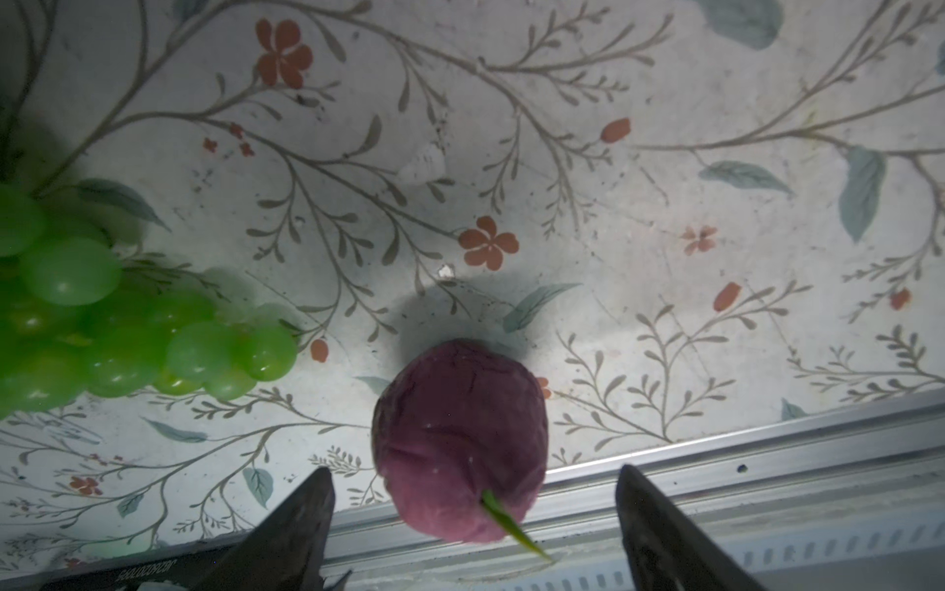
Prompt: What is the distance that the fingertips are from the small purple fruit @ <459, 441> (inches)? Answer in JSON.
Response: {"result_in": 0.6}

